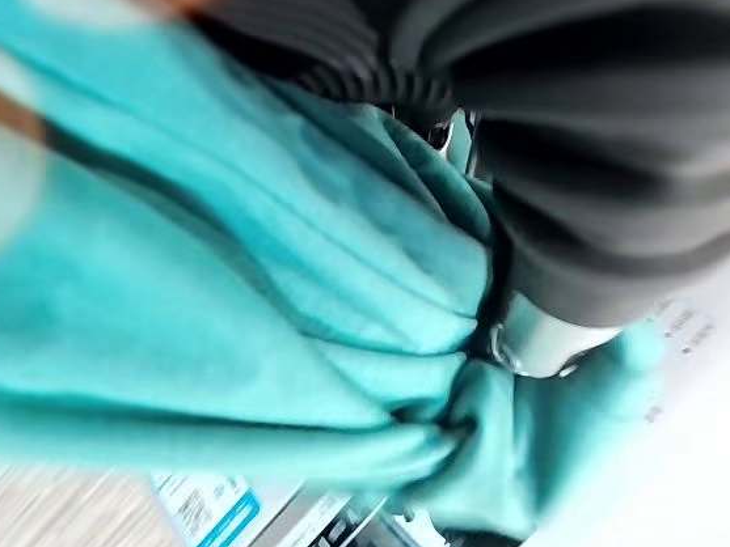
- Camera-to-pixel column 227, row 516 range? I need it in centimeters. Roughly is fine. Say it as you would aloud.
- twenty-eight centimetres
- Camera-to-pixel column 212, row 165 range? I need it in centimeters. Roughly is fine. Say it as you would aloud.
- eight centimetres
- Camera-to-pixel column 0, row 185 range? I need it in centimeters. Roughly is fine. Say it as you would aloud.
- seven centimetres
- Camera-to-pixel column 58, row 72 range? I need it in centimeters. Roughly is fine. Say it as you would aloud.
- seven centimetres
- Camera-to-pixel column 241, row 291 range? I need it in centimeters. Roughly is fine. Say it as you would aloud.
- nine centimetres
